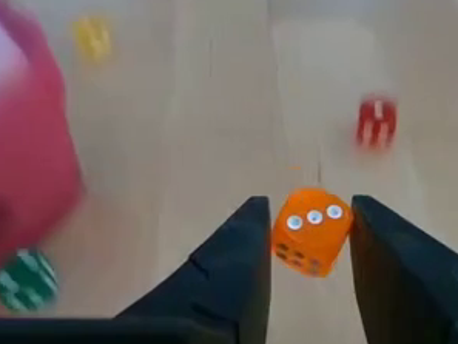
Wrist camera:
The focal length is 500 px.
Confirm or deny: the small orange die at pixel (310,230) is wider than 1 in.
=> No
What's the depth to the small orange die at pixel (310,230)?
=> Roughly 3.9 in
